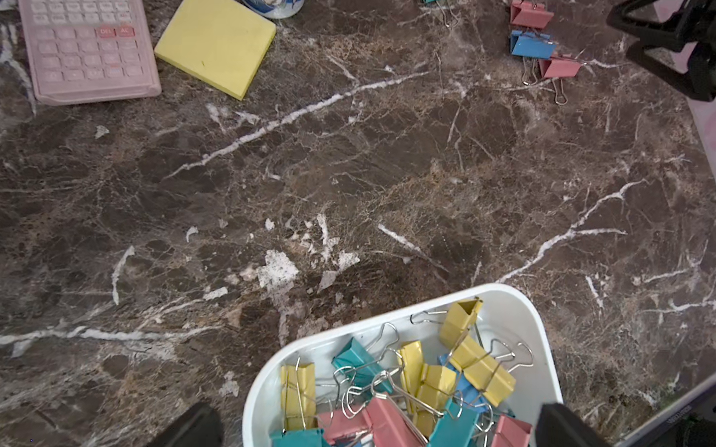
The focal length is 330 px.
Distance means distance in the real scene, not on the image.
**Question:** Tell me the distance between pixel (501, 210) and pixel (76, 218).
**Answer:** Straight line: 38.4 cm.

**Question:** the depth at pixel (76, 218)?
**Answer:** Estimated at 26.7 cm.

**Question:** Check whether the distance from the camera to pixel (21, 178) exceeds 13 cm. True or false?
**Answer:** True.

**Question:** Pixel (205, 393) and pixel (437, 10): which of them is farther from the lens?
**Answer:** Looks like pixel (437, 10).

**Question:** Quick one: pixel (501, 210) or pixel (385, 431), which is farther out from the camera?
**Answer:** Pixel (501, 210) is further away.

**Question:** Depth of pixel (609, 406) from the viewer?
**Answer:** Its depth is about 35.5 cm.

**Question:** Pixel (21, 178) to pixel (609, 406), how far?
**Answer:** Roughly 58.3 cm.

**Question:** Straight-line distance, pixel (385, 431) to pixel (437, 10)?
**Answer:** Estimated: 40.6 cm.

